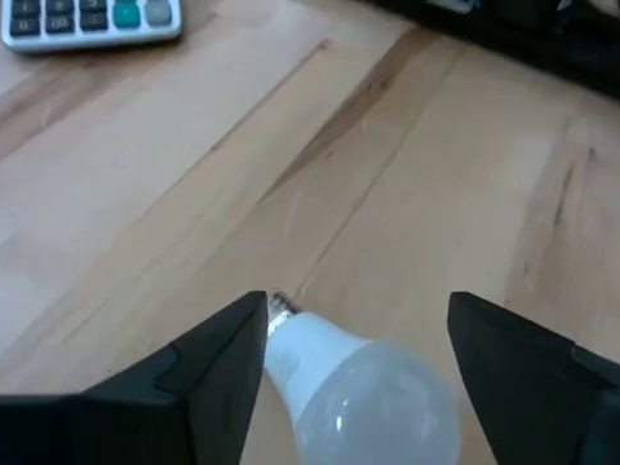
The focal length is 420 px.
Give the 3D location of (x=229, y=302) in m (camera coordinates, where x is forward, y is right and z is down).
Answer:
(0.201, -0.038, 0.034)

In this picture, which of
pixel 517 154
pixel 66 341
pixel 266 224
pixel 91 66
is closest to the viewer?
pixel 66 341

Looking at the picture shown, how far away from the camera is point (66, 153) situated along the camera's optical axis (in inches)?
9.73

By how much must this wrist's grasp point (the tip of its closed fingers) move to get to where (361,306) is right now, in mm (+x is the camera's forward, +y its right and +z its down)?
(94, 12, 16)

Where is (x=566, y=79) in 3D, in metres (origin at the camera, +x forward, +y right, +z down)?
(0.307, 0.193, -0.115)

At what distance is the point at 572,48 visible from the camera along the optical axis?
298 mm

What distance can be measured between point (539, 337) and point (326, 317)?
5.14 inches

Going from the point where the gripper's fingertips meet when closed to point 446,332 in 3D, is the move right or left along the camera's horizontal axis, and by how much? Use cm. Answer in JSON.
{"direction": "right", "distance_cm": 5.2}

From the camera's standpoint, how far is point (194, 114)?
26.9cm

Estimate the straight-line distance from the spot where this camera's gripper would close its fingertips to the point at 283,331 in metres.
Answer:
0.066

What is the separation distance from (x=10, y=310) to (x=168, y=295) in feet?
0.232

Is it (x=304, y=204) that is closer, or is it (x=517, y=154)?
(x=304, y=204)

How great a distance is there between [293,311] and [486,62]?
25.3 centimetres

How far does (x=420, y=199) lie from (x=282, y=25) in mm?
188

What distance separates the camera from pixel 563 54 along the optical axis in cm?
29.8

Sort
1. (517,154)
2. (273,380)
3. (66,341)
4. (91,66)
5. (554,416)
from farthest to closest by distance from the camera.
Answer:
(91,66) → (517,154) → (66,341) → (273,380) → (554,416)

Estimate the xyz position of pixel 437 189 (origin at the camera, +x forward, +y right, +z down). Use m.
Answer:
(0.245, 0.075, -0.025)

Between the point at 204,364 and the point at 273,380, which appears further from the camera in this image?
the point at 273,380

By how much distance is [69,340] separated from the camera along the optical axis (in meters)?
0.188

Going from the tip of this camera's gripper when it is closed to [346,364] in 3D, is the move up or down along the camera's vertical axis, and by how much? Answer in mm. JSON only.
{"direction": "down", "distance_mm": 24}

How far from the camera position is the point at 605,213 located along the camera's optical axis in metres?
0.241

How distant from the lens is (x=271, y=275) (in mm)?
210

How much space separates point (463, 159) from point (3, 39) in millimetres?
313

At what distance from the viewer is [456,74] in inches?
12.00

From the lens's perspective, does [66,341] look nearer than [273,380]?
No

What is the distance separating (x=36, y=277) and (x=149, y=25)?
0.632 feet

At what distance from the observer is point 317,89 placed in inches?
11.31
